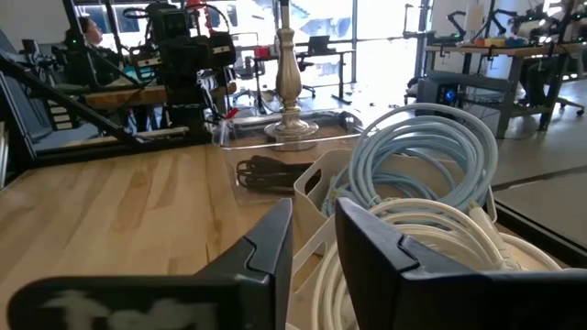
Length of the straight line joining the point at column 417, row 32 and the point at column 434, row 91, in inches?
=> 50.2 inches.
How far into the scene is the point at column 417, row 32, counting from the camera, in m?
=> 4.013 meters.
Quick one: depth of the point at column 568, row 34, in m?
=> 2.798 meters.
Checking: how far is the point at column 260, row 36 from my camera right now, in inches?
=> 167.2 inches.
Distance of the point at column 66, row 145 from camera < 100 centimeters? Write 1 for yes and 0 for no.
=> 1
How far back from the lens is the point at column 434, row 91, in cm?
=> 322.2 centimeters.
